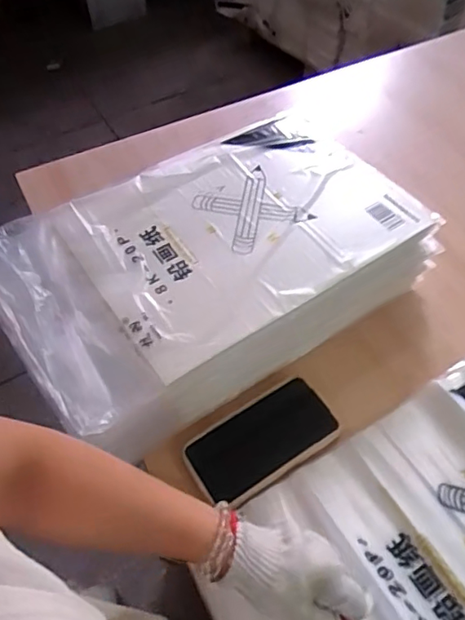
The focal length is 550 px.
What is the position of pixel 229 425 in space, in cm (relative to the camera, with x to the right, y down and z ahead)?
(-0.3, 12.9, 61.9)

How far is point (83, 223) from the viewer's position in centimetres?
62.3

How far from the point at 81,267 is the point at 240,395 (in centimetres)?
23.3

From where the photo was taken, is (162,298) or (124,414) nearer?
(124,414)

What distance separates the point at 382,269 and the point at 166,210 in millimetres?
263

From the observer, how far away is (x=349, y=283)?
0.606 meters

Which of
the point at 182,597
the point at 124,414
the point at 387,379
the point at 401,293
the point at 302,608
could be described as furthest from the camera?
the point at 182,597

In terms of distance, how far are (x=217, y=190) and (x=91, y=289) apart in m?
0.204

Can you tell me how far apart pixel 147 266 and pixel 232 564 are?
315 millimetres

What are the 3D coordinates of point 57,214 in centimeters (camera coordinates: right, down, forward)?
(-20.5, -11.2, 63.4)

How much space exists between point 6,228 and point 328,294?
0.368 metres

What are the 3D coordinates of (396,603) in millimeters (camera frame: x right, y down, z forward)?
(151, 268, 518)

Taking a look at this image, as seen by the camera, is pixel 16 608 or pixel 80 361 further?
pixel 80 361

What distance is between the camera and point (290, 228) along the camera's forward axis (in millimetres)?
637

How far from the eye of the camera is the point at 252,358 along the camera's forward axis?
588mm

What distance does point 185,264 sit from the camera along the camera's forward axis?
23.95 inches

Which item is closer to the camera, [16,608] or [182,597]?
[16,608]

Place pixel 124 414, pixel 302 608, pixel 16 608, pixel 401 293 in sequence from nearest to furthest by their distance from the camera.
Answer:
pixel 16 608
pixel 302 608
pixel 124 414
pixel 401 293

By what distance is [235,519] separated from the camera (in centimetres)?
45.6

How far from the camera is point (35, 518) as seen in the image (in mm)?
400

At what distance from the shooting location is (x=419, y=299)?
0.730 meters

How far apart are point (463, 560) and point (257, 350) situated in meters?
0.280

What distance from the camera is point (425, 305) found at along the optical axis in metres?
0.727
